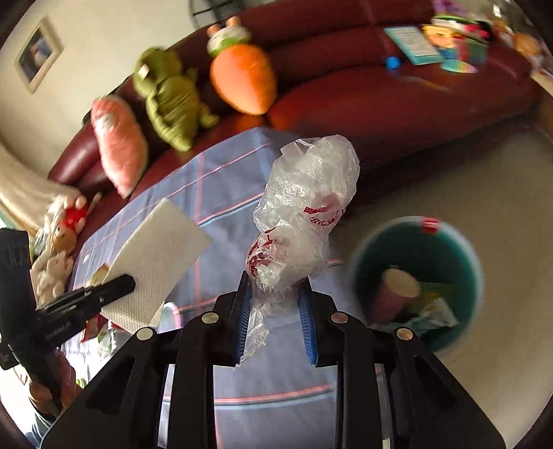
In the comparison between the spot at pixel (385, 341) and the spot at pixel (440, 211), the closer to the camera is the spot at pixel (385, 341).
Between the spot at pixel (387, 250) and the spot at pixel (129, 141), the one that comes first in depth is the spot at pixel (387, 250).
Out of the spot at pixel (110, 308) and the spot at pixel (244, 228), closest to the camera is the spot at pixel (110, 308).
